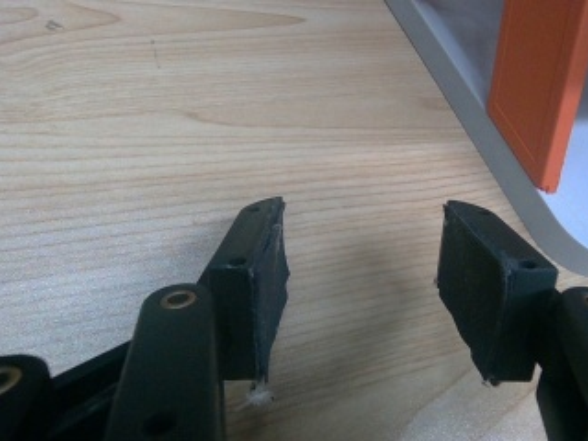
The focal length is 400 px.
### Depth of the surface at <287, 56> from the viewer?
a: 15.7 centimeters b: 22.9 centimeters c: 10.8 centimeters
a

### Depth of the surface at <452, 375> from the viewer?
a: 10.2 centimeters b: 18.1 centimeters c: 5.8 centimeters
a

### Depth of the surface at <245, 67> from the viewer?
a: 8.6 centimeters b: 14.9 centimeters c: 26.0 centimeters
b

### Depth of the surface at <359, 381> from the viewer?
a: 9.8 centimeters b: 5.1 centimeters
a

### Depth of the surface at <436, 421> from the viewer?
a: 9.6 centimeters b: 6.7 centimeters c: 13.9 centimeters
a

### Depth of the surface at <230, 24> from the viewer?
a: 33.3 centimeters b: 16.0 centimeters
b

